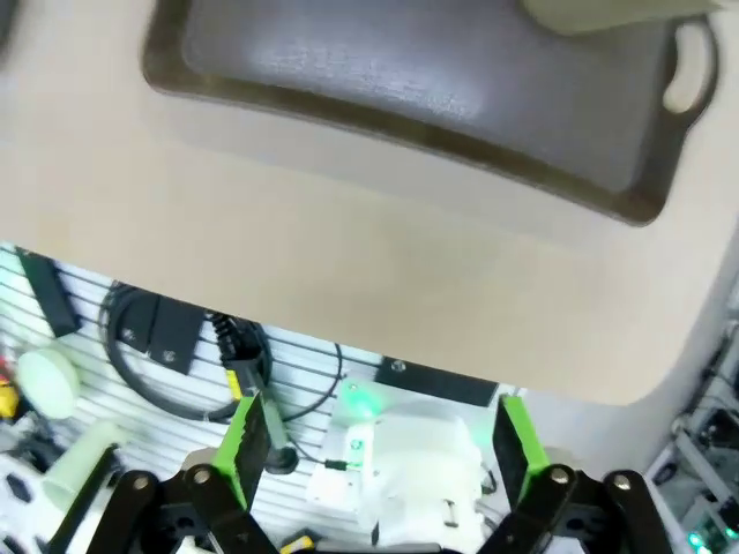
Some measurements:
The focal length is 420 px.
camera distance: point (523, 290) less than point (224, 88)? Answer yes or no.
No
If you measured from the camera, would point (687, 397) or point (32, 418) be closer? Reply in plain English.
Point (32, 418) is the nearer one.
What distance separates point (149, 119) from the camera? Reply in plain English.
Estimated at 25.8 centimeters.
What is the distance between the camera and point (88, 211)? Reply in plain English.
The depth is 28.2 centimeters.
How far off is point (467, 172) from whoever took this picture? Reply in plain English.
Looks like 27.8 centimeters.
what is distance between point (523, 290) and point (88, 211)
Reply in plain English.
About 35.6 centimeters, straight-line.
